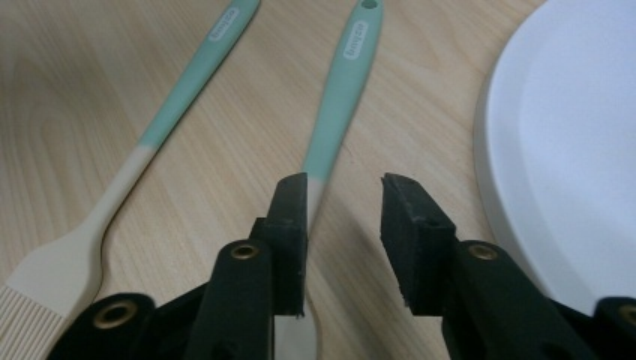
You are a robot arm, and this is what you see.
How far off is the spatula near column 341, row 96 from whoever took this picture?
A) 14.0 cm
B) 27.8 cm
A) 14.0 cm
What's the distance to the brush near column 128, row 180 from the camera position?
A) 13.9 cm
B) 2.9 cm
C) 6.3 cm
A) 13.9 cm
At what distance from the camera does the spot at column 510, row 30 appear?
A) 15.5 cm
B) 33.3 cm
A) 15.5 cm
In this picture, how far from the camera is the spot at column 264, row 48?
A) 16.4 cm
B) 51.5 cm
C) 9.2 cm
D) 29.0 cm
A) 16.4 cm
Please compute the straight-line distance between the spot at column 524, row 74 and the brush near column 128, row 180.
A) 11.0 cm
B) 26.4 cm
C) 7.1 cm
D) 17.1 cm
D) 17.1 cm
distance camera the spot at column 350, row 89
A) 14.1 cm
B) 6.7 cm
A) 14.1 cm
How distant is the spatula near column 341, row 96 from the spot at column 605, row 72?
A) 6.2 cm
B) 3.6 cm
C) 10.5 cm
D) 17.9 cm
C) 10.5 cm
